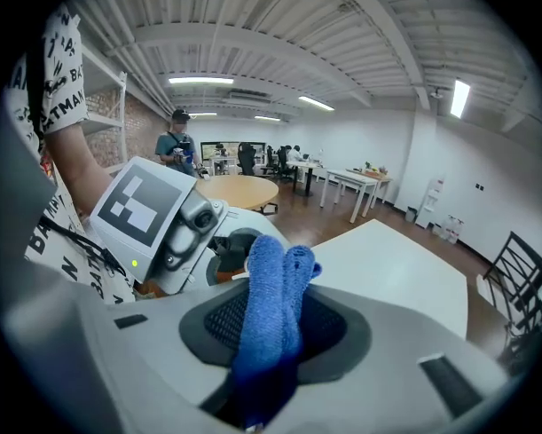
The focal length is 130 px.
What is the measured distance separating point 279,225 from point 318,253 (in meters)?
1.64

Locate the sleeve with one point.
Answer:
[57, 86]

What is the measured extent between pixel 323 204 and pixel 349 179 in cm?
84.8

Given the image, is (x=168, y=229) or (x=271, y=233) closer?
(x=168, y=229)

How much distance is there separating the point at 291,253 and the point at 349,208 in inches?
127.48

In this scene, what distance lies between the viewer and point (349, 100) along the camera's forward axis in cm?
304.3

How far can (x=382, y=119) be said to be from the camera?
2462mm

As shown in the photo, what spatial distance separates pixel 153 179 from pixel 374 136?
15.211 ft

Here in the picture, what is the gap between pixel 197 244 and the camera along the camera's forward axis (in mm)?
110

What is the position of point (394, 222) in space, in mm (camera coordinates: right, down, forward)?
(2573, 125, 2180)

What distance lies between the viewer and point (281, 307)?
0.07 meters

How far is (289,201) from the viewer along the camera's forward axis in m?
2.97

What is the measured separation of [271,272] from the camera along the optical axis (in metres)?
0.08

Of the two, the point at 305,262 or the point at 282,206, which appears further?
the point at 282,206

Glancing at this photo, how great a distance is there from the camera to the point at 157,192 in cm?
8.4

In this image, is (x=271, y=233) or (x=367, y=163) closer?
(x=271, y=233)

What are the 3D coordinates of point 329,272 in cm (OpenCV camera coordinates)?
(17.5, 16.6, 36.5)

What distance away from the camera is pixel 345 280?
1.103ft
